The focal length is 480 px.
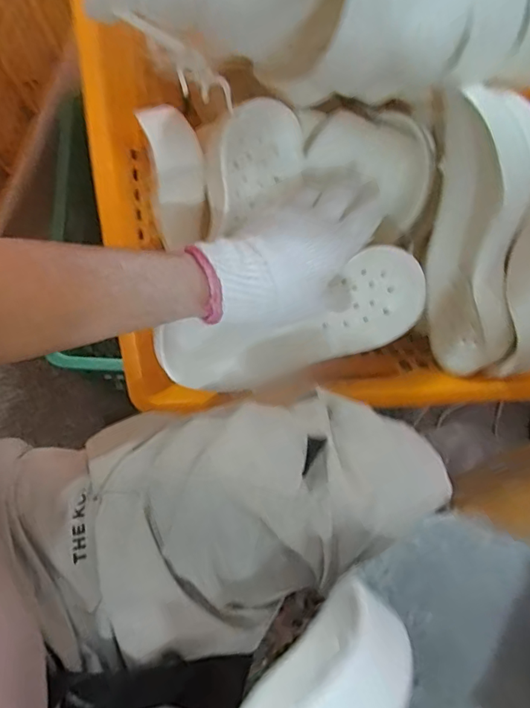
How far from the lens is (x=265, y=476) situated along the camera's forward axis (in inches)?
14.14

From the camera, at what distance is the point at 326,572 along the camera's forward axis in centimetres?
36.1

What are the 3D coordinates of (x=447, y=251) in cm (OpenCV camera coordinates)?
(19.1, -10.8, 50.0)

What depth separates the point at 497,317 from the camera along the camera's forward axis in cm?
47.1

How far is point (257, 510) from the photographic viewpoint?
35.7cm

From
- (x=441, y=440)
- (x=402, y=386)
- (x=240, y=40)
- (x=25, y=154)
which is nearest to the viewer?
(x=240, y=40)

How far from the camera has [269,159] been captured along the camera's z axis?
19.20 inches

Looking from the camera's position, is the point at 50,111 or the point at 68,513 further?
the point at 50,111

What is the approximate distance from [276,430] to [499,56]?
0.358m

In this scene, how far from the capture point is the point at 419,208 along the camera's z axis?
1.841ft

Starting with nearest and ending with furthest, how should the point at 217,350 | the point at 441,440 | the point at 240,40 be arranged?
the point at 240,40, the point at 217,350, the point at 441,440

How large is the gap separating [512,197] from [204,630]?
1.418 feet

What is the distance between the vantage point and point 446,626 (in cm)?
58.4

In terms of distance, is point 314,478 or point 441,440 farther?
point 441,440

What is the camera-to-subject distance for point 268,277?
1.220ft

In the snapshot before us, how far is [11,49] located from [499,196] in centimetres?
70.2

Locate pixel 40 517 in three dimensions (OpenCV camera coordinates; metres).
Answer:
(-0.171, 0.124, 0.373)

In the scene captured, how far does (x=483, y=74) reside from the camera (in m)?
0.403

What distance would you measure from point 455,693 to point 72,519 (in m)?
0.505

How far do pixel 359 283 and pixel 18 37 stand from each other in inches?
24.94

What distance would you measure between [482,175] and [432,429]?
711 mm

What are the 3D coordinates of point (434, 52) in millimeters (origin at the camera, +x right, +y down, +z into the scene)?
(135, -241, 378)

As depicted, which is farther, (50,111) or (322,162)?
(50,111)
